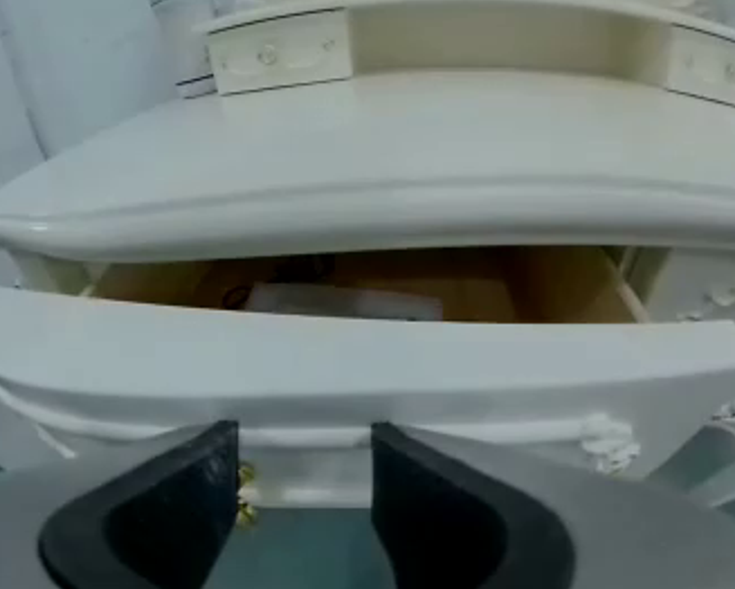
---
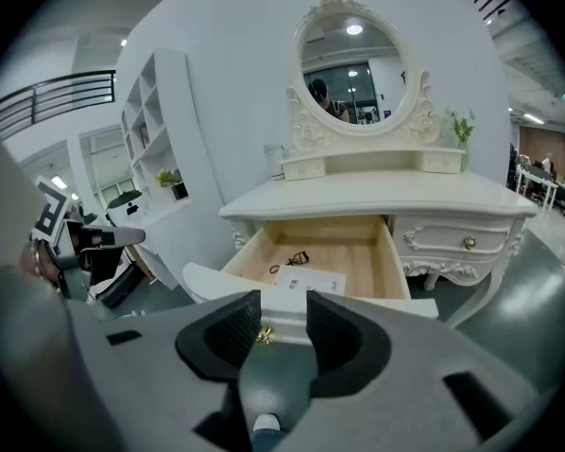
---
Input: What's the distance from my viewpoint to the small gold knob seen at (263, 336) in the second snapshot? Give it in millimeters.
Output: 177
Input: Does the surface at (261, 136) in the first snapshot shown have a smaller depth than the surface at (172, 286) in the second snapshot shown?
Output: yes
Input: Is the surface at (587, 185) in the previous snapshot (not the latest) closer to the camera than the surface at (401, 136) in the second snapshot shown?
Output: yes
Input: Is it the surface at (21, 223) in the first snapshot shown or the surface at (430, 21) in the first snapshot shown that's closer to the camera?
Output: surface at (21, 223) in the first snapshot shown
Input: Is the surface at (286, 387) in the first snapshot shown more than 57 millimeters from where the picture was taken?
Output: yes
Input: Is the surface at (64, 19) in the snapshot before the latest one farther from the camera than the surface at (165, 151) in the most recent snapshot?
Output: no
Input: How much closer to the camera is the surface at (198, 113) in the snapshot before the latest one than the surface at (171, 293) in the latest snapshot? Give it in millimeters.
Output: 831
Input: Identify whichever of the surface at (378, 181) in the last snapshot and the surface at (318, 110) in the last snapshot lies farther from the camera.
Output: surface at (318, 110) in the last snapshot
